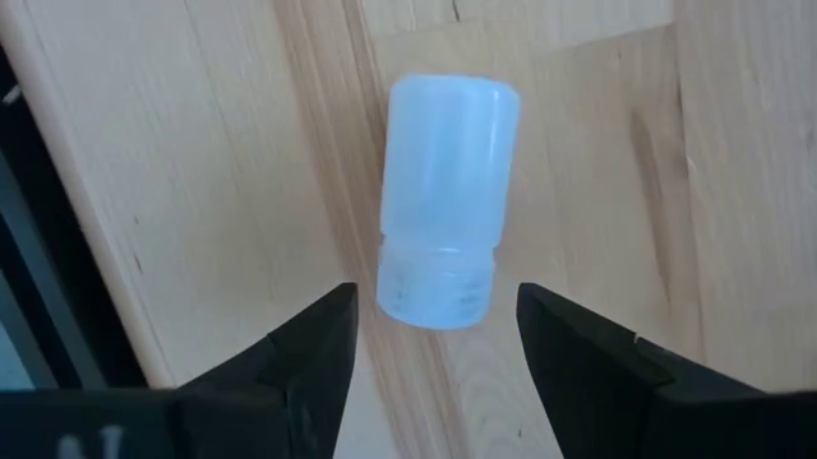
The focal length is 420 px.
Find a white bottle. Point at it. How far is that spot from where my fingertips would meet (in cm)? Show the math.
Where the fingertips would meet: pixel (446, 298), depth ~ 10.9 cm
White bottle: pixel (439, 198), depth ~ 10.2 cm
Forward = object depth - fingertip depth = 10.2 - 10.9 = -0.7 cm
Right of the fingertips ~ -0.2 cm
Down from the fingertips ~ -2.6 cm
Straight-line distance = sqrt(forward**2 + right**2 + down**2) = sqrt((-0.7)**2 + (-0.2)**2 + (-2.6)**2) = 2.7 cm
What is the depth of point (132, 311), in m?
0.129
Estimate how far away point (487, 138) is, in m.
0.104
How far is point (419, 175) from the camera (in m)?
0.103
